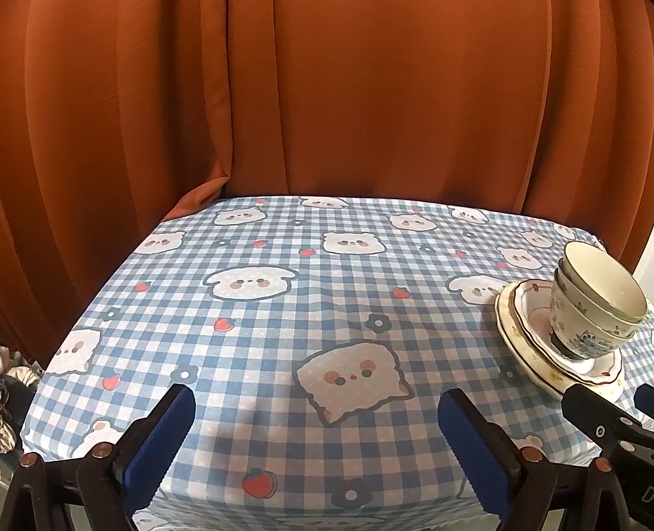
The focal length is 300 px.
Find the distance between point (500, 405) and the camera.
23.8 centimeters
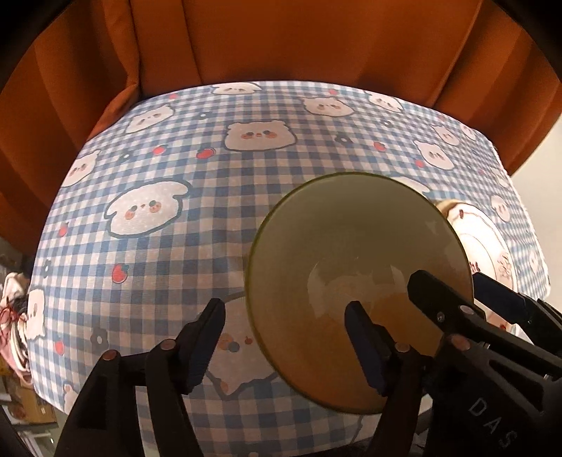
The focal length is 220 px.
Find the distance between point (358, 97) and the camera.
37.9 centimeters
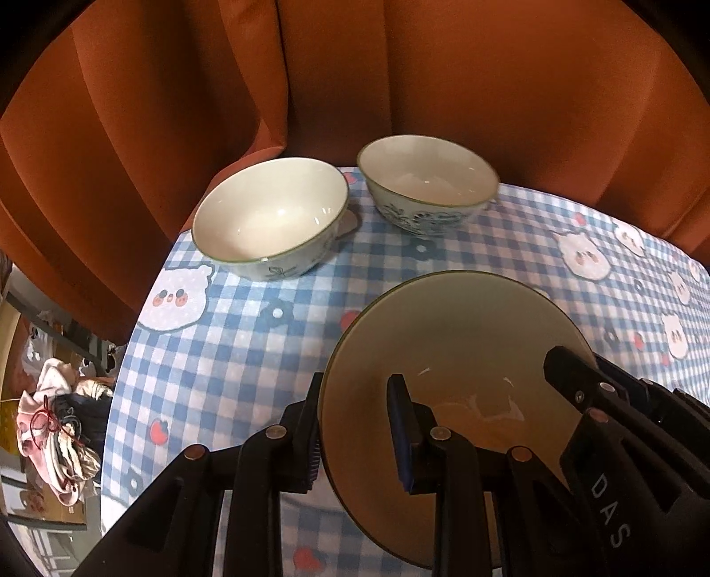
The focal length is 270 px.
Find the distance between point (493, 195) and the camera.
18.9 centimeters
